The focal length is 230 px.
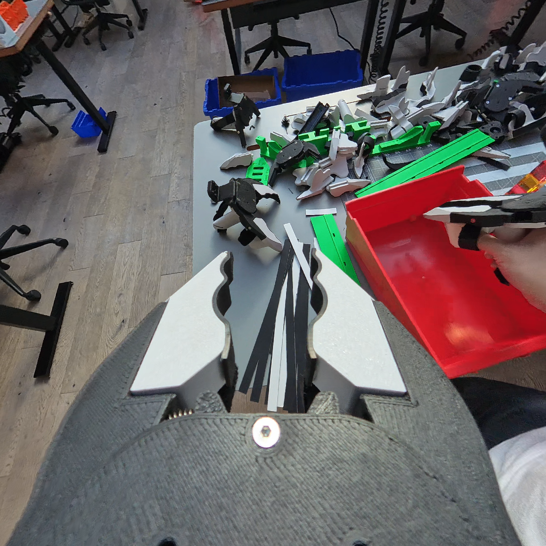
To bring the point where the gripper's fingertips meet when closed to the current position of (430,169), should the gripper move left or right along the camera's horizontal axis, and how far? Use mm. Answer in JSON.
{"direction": "right", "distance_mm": 346}

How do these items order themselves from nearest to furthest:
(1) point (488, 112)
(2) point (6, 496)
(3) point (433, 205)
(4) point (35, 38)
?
(3) point (433, 205) < (1) point (488, 112) < (2) point (6, 496) < (4) point (35, 38)

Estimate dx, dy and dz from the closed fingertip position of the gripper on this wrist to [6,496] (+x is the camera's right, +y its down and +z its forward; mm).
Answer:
(-1219, 1040, 896)

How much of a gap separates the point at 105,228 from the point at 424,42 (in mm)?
3203

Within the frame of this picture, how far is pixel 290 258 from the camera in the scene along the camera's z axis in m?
0.467

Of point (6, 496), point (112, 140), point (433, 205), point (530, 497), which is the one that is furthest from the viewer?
point (112, 140)

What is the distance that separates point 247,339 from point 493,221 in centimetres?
38.6

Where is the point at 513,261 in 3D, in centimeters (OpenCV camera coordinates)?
(28.2, -1.3, 26.9)

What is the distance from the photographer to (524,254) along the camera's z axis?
26.3 cm

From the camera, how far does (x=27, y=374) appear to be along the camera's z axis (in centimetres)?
127.6

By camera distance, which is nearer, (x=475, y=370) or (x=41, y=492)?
(x=41, y=492)

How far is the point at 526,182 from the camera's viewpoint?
15.97 inches

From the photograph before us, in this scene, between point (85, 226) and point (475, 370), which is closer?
point (475, 370)

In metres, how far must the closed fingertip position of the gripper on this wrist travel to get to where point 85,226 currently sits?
2.092

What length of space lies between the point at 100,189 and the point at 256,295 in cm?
206.3

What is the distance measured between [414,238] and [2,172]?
3326 millimetres

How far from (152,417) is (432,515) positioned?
2.36 inches

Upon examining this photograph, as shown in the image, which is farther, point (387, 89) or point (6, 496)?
point (6, 496)

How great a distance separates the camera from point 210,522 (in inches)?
1.54

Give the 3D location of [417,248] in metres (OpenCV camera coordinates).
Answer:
(0.280, -0.048, 0.444)

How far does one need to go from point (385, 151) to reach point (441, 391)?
631mm

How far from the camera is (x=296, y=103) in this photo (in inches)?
27.06

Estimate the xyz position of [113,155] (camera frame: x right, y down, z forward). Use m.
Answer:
(-1.390, -1.027, 2.001)

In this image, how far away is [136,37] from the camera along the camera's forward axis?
297.5 cm

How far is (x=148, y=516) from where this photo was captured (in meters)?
0.040

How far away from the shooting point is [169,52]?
2.689 meters

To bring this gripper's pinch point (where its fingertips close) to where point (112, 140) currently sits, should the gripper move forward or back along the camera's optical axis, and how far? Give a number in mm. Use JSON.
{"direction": "forward", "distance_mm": 1947}
